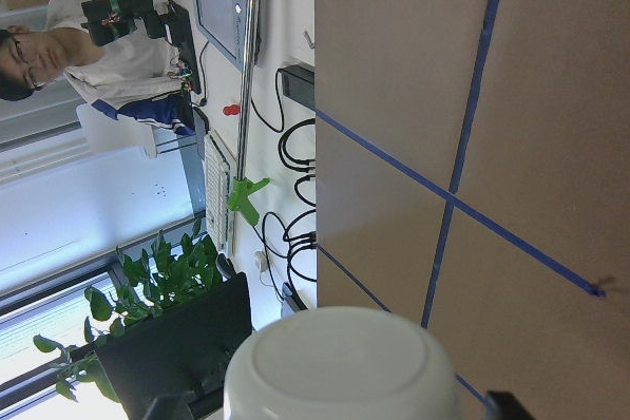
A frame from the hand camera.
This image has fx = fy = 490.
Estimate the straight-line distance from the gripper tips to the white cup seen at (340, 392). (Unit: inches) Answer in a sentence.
Distance from the claw tips to the white cup seen at (340, 392) is estimated at 1.9 in.

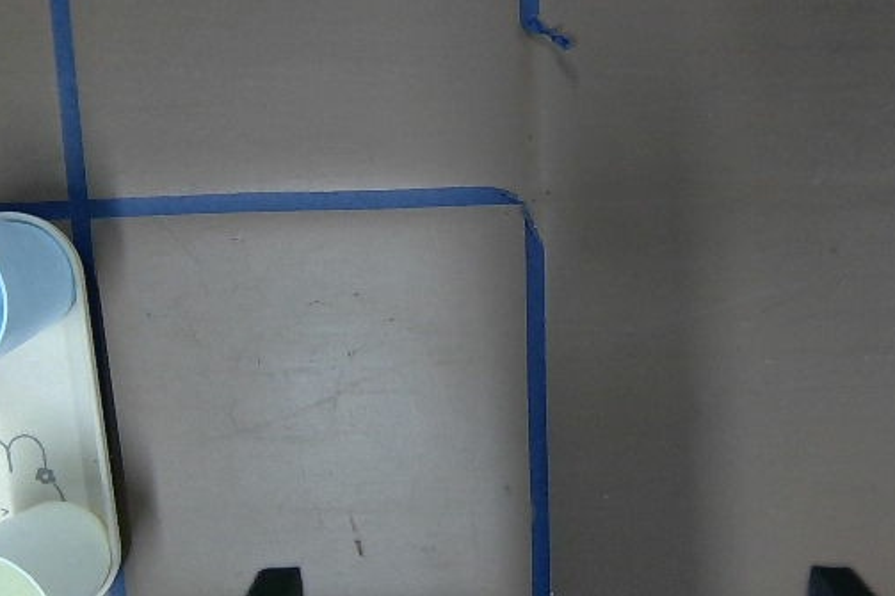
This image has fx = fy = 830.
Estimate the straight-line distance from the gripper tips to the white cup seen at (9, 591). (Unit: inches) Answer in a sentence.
Distance from the claw tips to the white cup seen at (9, 591) is estimated at 17.2 in.

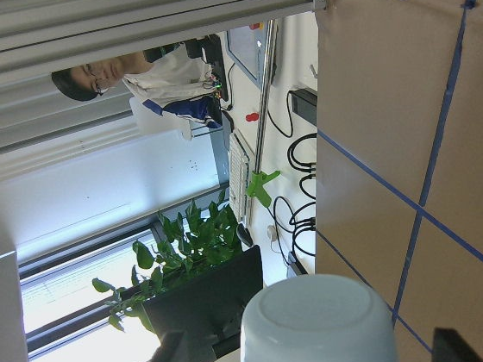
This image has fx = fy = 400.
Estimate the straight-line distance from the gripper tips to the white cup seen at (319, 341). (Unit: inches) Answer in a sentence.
Distance from the claw tips to the white cup seen at (319, 341) is estimated at 1.0 in.

